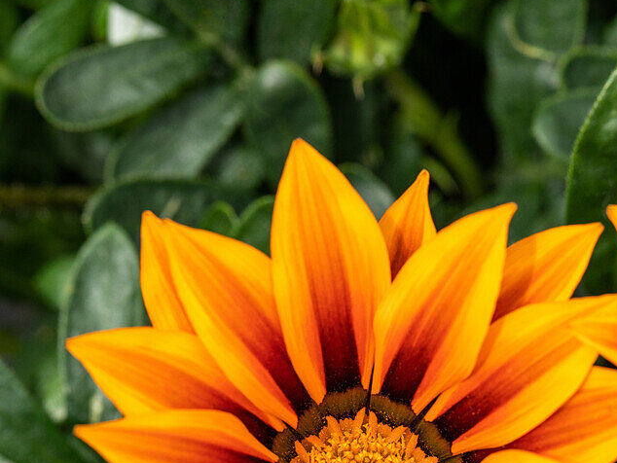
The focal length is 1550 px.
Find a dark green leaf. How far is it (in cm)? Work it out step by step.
Location: (96, 310)
Opposite edges: (77, 417), (114, 223)
Span in the image = sqrt((114 - 77)^2 + (417 - 223)^2) = 197 px
Physical span ≈ 3.1 cm
Depth = focal length * physical span / span in the image = 1550 * 3.1 / 197 = 24.4 cm
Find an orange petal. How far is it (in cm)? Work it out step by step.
Location: (327, 273)
Opposite edges: (306, 143), (338, 389)
Span in the image = sqrt((338 - 306)^2 + (389 - 143)^2) = 248 px
Physical span ≈ 3.1 cm
Depth = focal length * physical span / span in the image = 1550 * 3.1 / 248 = 19.4 cm
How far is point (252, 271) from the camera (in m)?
0.193
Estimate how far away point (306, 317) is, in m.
0.198
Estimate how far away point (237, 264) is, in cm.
19.2
